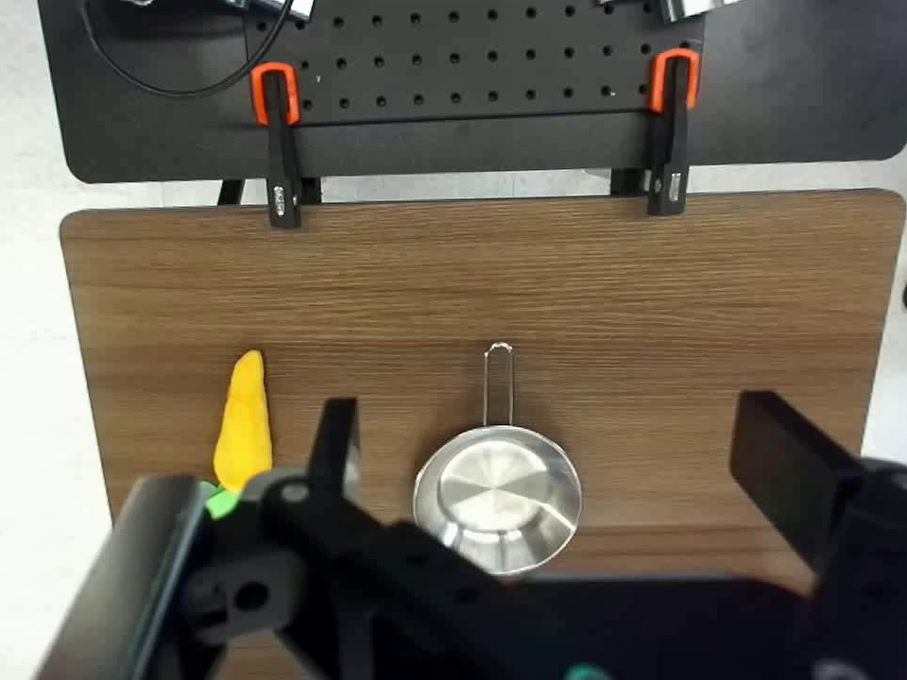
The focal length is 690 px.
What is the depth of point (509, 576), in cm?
58.7
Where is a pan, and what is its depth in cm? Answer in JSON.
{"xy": [498, 495], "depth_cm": 58.4}
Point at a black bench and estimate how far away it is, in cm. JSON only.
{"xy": [477, 142], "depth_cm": 49.3}
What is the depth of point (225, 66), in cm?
47.8
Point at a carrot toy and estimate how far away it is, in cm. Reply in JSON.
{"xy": [244, 431], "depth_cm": 51.9}
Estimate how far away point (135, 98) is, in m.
0.486
